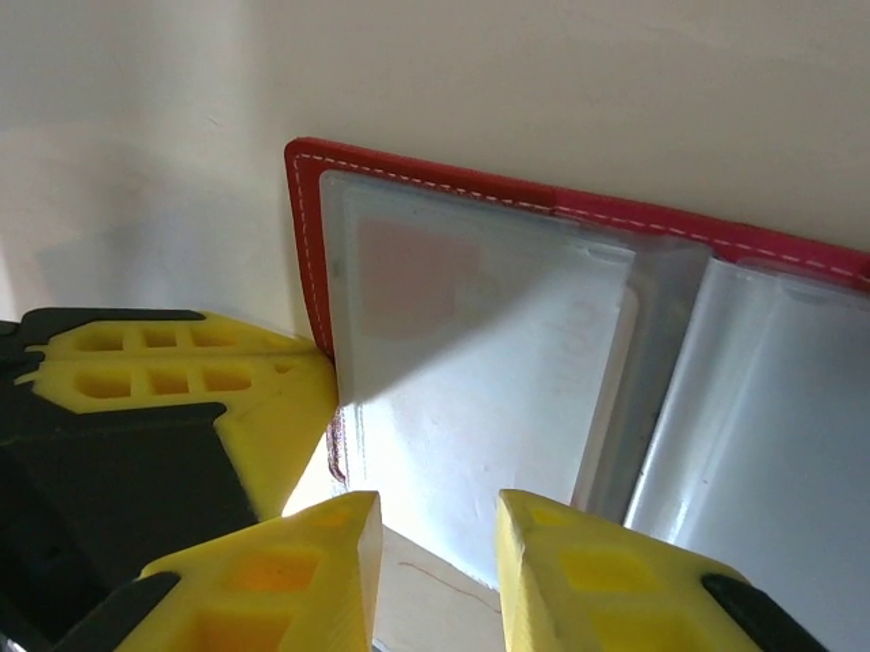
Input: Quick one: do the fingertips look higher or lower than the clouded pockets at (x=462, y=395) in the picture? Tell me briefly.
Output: In the picture, the fingertips appear lower than the clouded pockets at (x=462, y=395).
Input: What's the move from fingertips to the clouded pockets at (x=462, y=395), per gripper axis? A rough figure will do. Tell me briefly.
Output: 5 mm to the right, 10 mm up and 22 mm forward, gripper frame.
